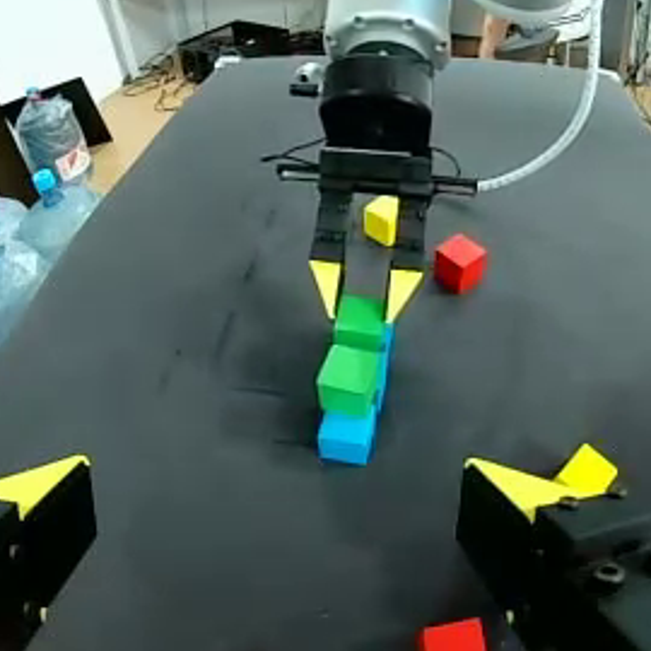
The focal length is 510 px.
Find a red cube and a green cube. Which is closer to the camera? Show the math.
Red cube: at (452, 644), depth ≈ 19.4 cm
Green cube: at (350, 372), depth ≈ 29.2 cm
Compare the depths: 19.4 < 29.2
Closer to the camera: red cube
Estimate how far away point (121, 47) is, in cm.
279.0
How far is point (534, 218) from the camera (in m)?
0.45
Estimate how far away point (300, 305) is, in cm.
41.6
